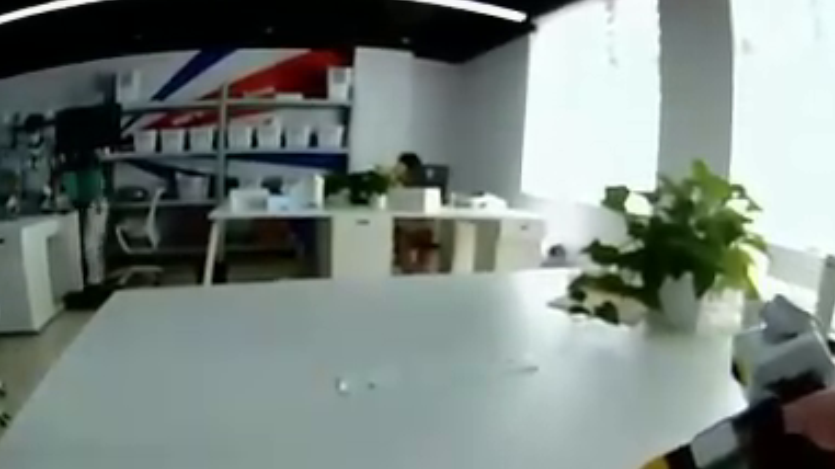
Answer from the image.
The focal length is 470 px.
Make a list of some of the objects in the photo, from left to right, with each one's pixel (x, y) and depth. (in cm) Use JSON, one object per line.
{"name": "white office chair", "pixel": [136, 235], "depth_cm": 406.9}
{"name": "white storage box", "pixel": [239, 136], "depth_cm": 505.6}
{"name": "white cabinet", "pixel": [360, 244], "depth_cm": 314.8}
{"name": "green potted plant", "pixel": [371, 187], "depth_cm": 356.5}
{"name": "white desk", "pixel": [373, 257], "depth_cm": 320.0}
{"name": "white storage box", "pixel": [417, 200], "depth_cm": 334.9}
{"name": "white cabinet", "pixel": [507, 244], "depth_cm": 341.9}
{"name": "green potted plant", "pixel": [691, 237], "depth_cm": 81.2}

